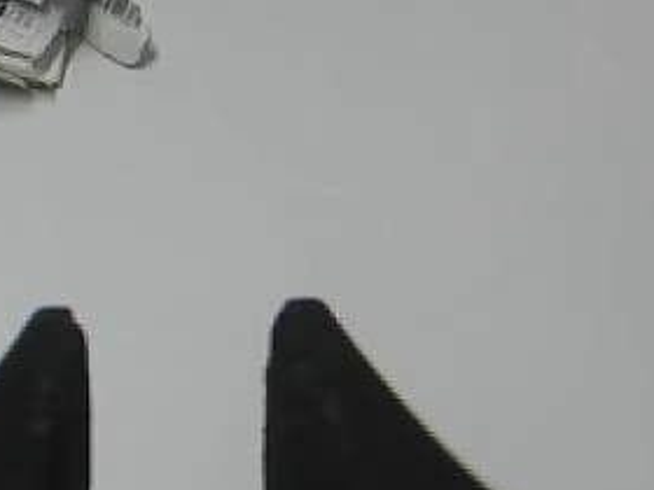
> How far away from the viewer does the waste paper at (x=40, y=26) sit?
approx. 0.410 m
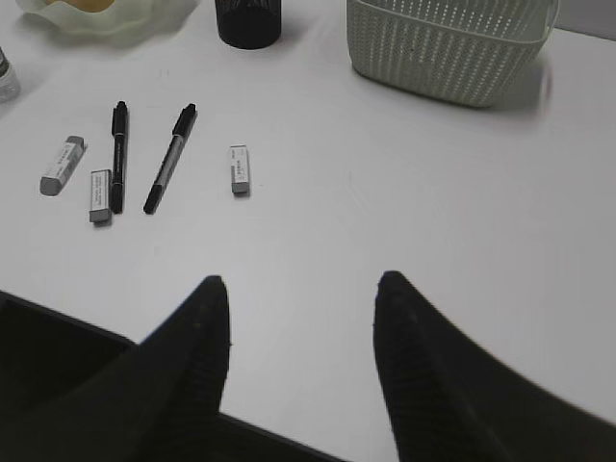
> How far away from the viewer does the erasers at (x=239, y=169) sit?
approx. 0.414 m
